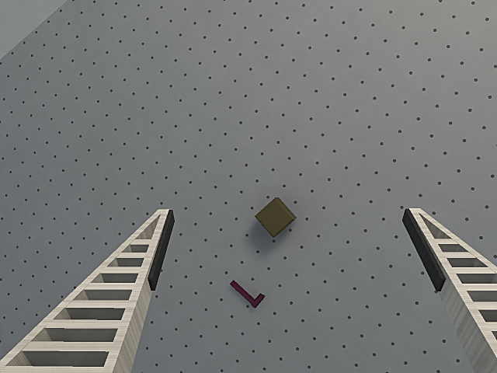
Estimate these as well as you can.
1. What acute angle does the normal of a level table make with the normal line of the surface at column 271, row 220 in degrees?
Roughly 0 deg
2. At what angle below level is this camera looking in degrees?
Roughly 78 deg
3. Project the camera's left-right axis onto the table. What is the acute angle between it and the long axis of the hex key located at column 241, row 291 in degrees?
Roughly 40 deg
